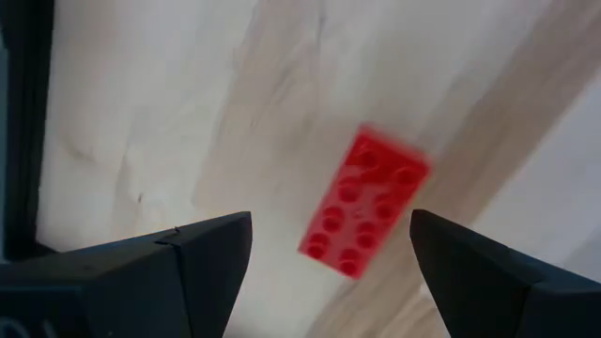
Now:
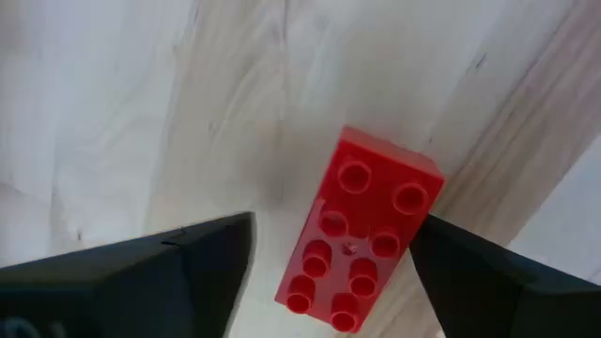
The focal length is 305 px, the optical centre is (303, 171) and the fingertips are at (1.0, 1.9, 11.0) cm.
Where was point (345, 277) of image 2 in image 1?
[352, 234]
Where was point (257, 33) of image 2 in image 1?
[297, 48]
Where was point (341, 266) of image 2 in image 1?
[350, 226]
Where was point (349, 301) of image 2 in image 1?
[354, 253]
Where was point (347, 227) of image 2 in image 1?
[357, 197]
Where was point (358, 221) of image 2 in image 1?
[366, 193]
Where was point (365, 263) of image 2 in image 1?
[369, 224]
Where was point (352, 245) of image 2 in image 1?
[360, 211]
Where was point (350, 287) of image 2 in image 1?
[356, 242]
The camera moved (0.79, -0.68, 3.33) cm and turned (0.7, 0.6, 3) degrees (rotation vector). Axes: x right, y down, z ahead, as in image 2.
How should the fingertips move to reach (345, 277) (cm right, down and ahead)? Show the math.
Same point in image 1: (352, 234)
Lens distortion: small
Corrected for the turn = (352, 234) rotated by (-0.7, -0.6, -3) degrees = (352, 235)
Disparity in y = 235 - 277 = -42 px
Pixels from centre = 235 - 171 = 64 px
Depth = (focal length * move down - pixels from centre * move ahead) / disparity = (305 * (-0.68) - 64 * 3.33) / (-42) = (-207.4 - 213.12) / (-42) = -420.52 / (-42) = 10.0 cm
Right of the camera = (x - centre x) * depth / focal length = (345 - 303) * 10.0 / 305 = 1.4 cm
Down from the camera = (y - centre y) * depth / focal length = (277 - 171) * 10.0 / 305 = 3.5 cm
From the fingertips = (right, down, depth) - fingertips = (1.4, 3.5, 10.0) - (1.0, 1.9, 11.0) = (0.4, 1.6, -1.0) cm
Is that point where the fingertips would close? maybe
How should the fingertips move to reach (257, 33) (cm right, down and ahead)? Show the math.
Same point in image 1: (297, 48)
Lens distortion: small
Corrected for the turn = (297, 48) rotated by (-0.7, -0.6, -3) degrees = (288, 53)
Disparity in x = 288 - 257 = 31 px
Pixels from centre = 288 - 303 = -15 px
Depth = (focal length * move right - pixels from centre * move ahead) / disparity = (305 * 0.79 - (-15) * 3.33) / 31 = (240.95 - (-49.95)) / 31 = 290.9 / 31 = 9.4 cm
Right of the camera = (x - centre x) * depth / focal length = (257 - 303) * 9.4 / 305 = -1.4 cm
Down from the camera = (y - centre y) * depth / focal length = (33 - 171) * 9.4 / 305 = -4.3 cm
From the fingertips = (right, down, depth) - fingertips = (-1.4, -4.3, 9.4) - (1.0, 1.9, 11.0) = (-2.4, -6.2, -1.6) cm
Is that point where the fingertips would close? no
